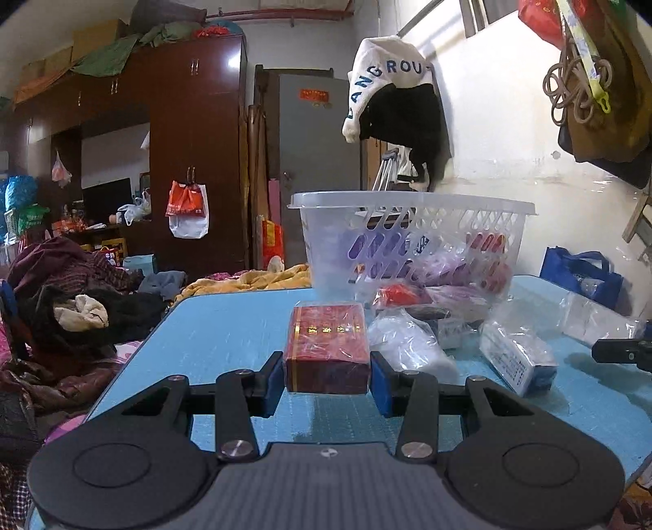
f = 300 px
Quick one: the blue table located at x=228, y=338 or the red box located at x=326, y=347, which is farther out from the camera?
I think the blue table.
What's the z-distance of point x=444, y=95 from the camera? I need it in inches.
Depth: 46.8in.
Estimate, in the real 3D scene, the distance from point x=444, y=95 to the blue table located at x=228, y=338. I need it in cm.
That's roughly 151.1cm.
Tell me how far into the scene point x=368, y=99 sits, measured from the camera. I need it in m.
Somewhere near 1.130m.
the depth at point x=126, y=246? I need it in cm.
That's 214.6cm.
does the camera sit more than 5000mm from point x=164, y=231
No.
